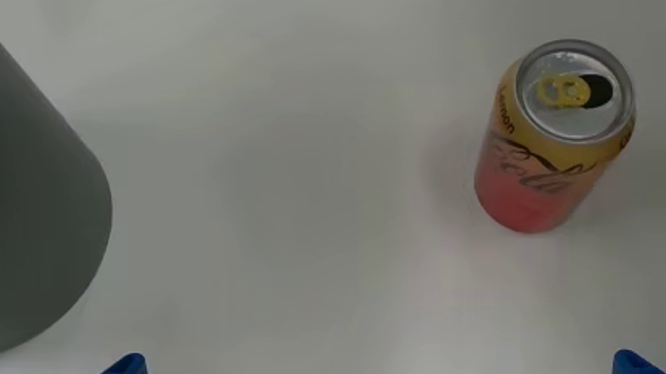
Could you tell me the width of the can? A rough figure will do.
About 62 mm
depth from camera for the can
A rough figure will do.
About 281 mm
